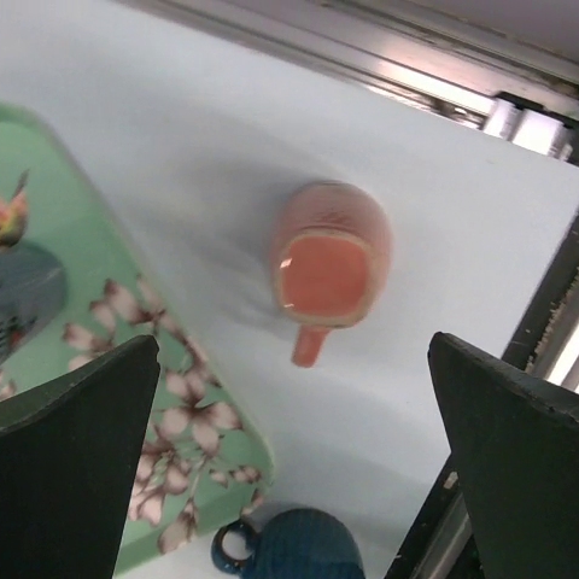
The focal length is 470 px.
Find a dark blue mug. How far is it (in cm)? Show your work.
Pixel: (303, 543)
Opposite edges: (212, 544), (355, 544)
Span in the image = 355 - 212 = 143 px
Actual span ≈ 9.5 cm
Distance from the camera = focal length · actual span / span in the image = 470 · 9.5 / 143 = 31.2 cm
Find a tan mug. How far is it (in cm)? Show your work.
Pixel: (332, 247)
Opposite edges: (273, 275), (386, 275)
Span in the image = 386 - 273 = 113 px
Actual span ≈ 4.8 cm
Distance from the camera = focal length · actual span / span in the image = 470 · 4.8 / 113 = 20.0 cm
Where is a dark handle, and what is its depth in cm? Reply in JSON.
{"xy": [216, 548], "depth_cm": 30.7}
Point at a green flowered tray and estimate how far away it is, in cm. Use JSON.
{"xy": [206, 463], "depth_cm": 32.6}
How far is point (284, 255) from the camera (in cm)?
19.3
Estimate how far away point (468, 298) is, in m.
0.280
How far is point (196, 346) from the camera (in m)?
0.291
